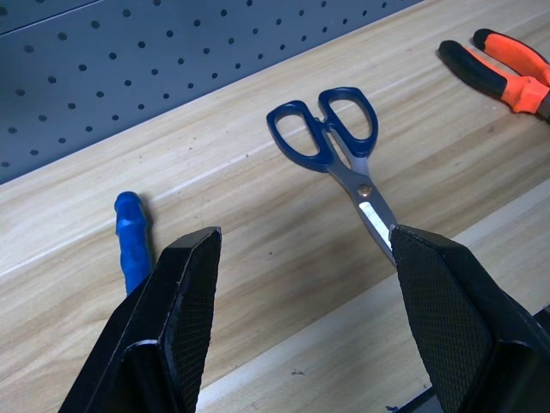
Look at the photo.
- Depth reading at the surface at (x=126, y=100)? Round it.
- The depth is 0.29 m.
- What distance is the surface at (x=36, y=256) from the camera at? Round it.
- Looks like 0.24 m.
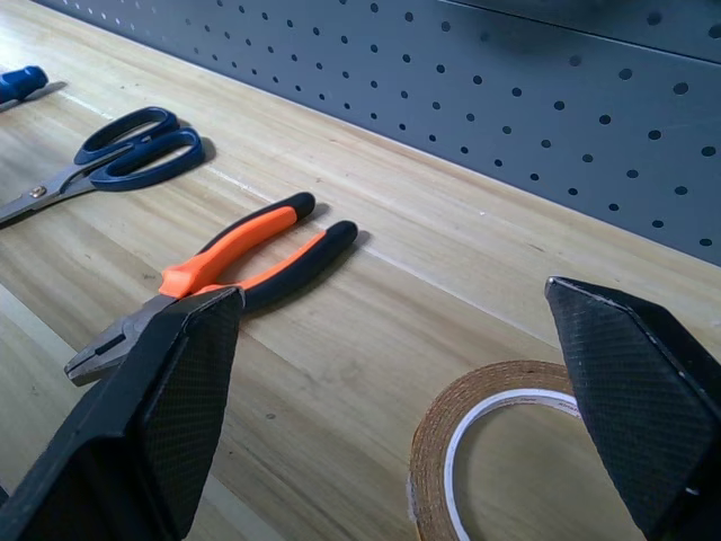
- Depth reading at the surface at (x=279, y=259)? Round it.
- The depth is 0.25 m.
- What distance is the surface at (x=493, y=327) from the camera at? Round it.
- Looks like 0.21 m.
